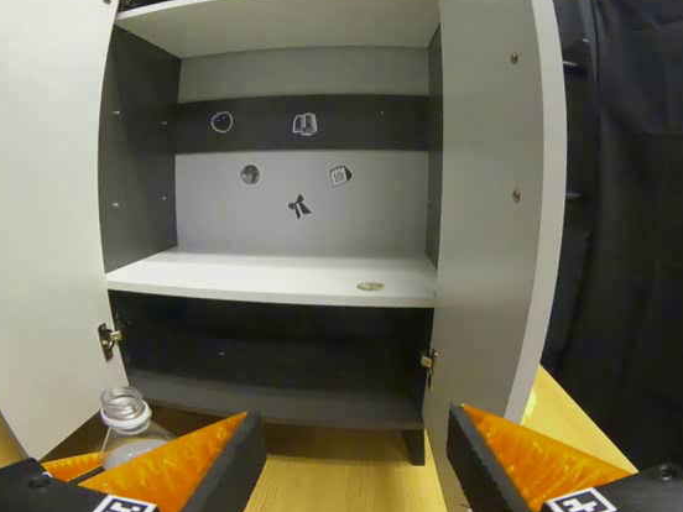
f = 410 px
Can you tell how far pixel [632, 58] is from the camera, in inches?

Somewhere near 32.0 in.

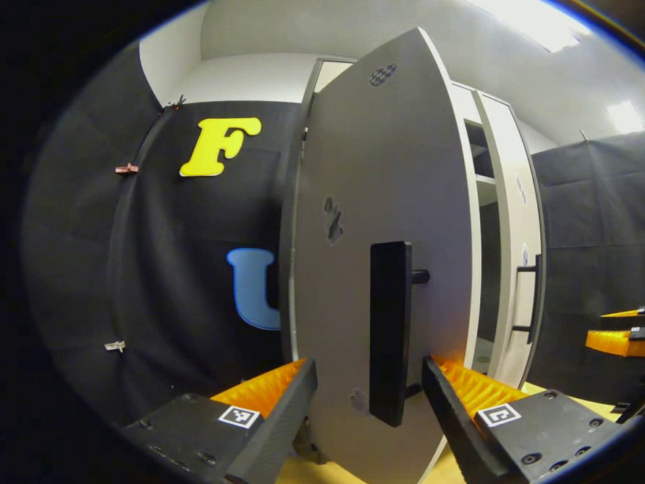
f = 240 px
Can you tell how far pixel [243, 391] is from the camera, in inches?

Somewhere near 3.7 in.

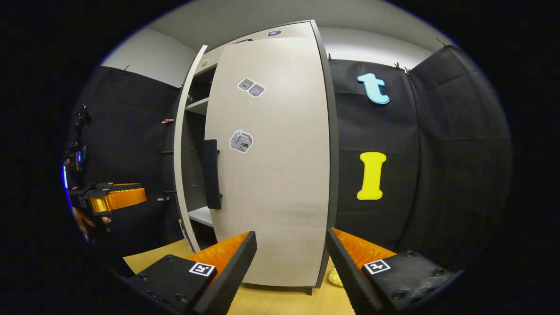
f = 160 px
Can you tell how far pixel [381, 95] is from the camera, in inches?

Somewhere near 30.6 in.

